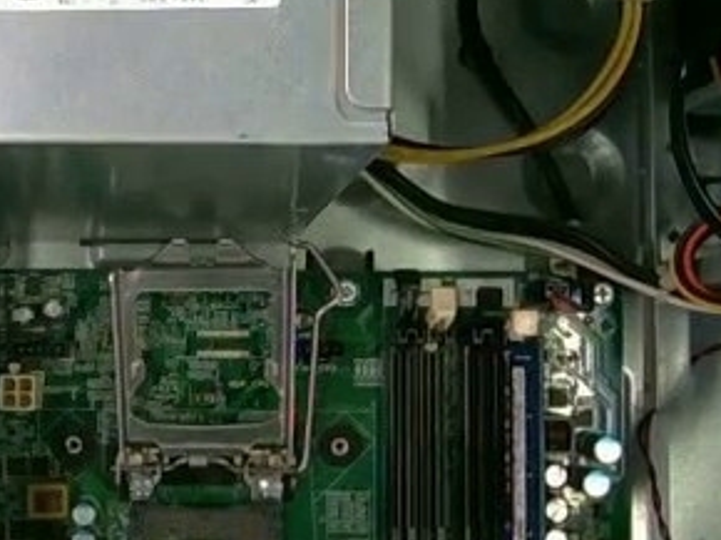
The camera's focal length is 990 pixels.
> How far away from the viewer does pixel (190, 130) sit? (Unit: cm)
About 14 centimetres.
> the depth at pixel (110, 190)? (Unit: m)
About 0.18 metres.
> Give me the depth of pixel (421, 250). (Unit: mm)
About 298 millimetres.
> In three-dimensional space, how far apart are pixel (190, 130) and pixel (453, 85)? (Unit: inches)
About 7 inches.
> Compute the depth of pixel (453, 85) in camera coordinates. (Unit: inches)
About 12 inches.
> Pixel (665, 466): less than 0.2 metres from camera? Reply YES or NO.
NO.
